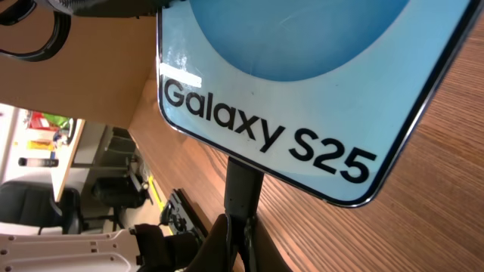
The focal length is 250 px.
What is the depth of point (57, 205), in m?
2.091
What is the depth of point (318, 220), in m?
0.344
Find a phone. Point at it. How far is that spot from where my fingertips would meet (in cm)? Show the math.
Where the fingertips would meet: at (239, 225), depth ~ 9.5 cm
Phone: at (298, 81), depth ~ 5.3 cm
Ahead = object depth - fingertip depth = 5.3 - 9.5 = -4.2 cm
Right of the fingertips ~ 1.3 cm
Down from the fingertips ~ -4.6 cm
Total distance = sqrt(ahead**2 + right**2 + down**2) = sqrt((-4.2)**2 + 1.3**2 + (-4.6)**2) = 6.4 cm
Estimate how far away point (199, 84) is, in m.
0.067
